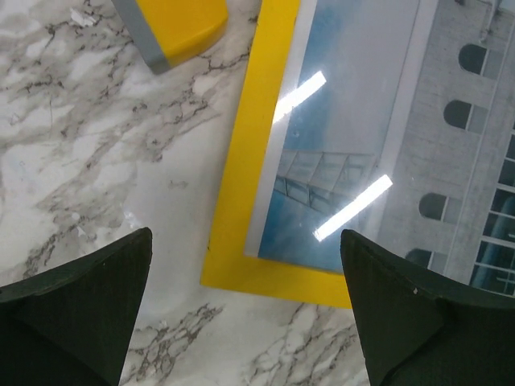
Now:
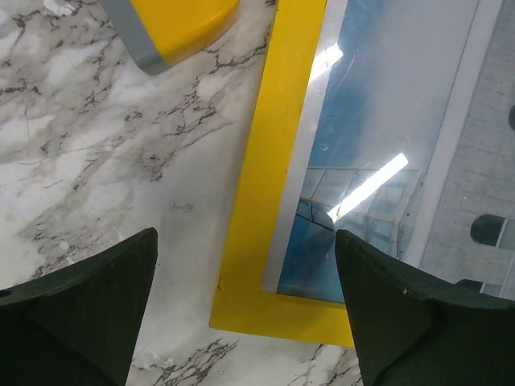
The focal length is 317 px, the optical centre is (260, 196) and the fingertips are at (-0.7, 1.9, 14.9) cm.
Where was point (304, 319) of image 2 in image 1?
[283, 281]
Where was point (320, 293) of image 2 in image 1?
[295, 259]
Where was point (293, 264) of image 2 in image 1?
[271, 233]
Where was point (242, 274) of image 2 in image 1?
[228, 239]
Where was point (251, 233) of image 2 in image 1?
[236, 203]
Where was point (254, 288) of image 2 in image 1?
[238, 253]
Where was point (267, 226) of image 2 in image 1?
[249, 197]
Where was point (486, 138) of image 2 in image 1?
[427, 130]
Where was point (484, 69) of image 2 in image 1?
[422, 75]
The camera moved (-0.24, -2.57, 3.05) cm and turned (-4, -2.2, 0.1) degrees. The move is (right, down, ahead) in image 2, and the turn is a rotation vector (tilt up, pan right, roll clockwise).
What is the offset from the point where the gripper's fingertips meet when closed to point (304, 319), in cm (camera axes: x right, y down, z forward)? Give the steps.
In image 1: (283, 281)
Lens distortion: small
Corrected for the turn = (283, 281) rotated by (4, 2.2, -0.1) degrees = (295, 258)
Disparity in y = 258 − 319 = -61 px
Pixels from centre = 258 − 196 = 62 px
Depth = (focal length × move down − pixels from centre × move ahead) / disparity = (317 × (-2.57) − 62 × 3.05) / (-61) = (-814.69 − 189.1) / (-61) = -1003.79 / (-61) = 16.5 cm
Right of the camera = (x − centre x) × depth / focal length = (304 − 260) × 16.5 / 317 = 2.3 cm
Down from the camera = (y − centre y) × depth / focal length = (319 − 196) × 16.5 / 317 = 6.4 cm
Offset = (right, down, depth) − fingertips = (2.3, 6.4, 16.5) − (-0.7, 1.9, 14.9) = (3.0, 4.5, 1.6) cm
Between the fingers? no
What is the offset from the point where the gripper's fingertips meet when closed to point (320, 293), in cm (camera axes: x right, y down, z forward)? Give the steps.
In image 1: (295, 259)
Lens distortion: small
Corrected for the turn = (295, 259) rotated by (4, 2.2, -0.1) degrees = (307, 236)
Disparity in y = 236 − 293 = -57 px
Pixels from centre = 236 − 196 = 40 px
Depth = (focal length × move down − pixels from centre × move ahead) / disparity = (317 × (-2.57) − 40 × 3.05) / (-57) = (-814.69 − 122) / (-57) = -936.69 / (-57) = 16.4 cm
Right of the camera = (x − centre x) × depth / focal length = (320 − 260) × 16.4 / 317 = 3.1 cm
Down from the camera = (y − centre y) × depth / focal length = (293 − 196) × 16.4 / 317 = 5.0 cm
Offset = (right, down, depth) − fingertips = (3.1, 5.0, 16.4) − (-0.7, 1.9, 14.9) = (3.8, 3.1, 1.5) cm
Between the fingers? no
